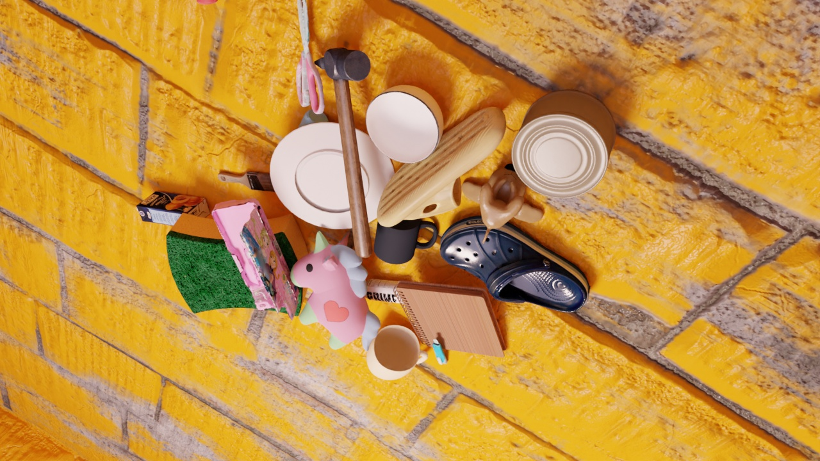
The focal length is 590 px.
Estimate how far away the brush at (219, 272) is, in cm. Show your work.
Edge pixels: (166, 250), (307, 250)
Physical span across the view ≈ 27.4 cm
Apparent span = 307 - 166 = 141 px
Distance = focal length × physical span / apparent span = 590 × 27.4 / 141 = 114.7 cm
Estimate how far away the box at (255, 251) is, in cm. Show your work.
Edge pixels: (236, 200), (290, 317)
Physical span across the view ≈ 22.4 cm
Apparent span = √((290 - 236)² + (317 - 200)²) = 129 px
Distance = focal length × physical span / apparent span = 590 × 22.4 / 129 = 102.4 cm
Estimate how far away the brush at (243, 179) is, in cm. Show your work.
Edge pixels: (218, 177), (271, 182)
Physical span across the view ≈ 9.9 cm
Apparent span = √((271 - 218)² + (182 - 177)²) = 53 px
Distance = focal length × physical span / apparent span = 590 × 9.9 / 53 = 110.2 cm
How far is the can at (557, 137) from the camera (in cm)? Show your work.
Edge pixels: (563, 90), (563, 198)
Physical span across the view ≈ 14.5 cm
Apparent span = 198 - 90 = 108 px
Distance = focal length × physical span / apparent span = 590 × 14.5 / 108 = 79.2 cm
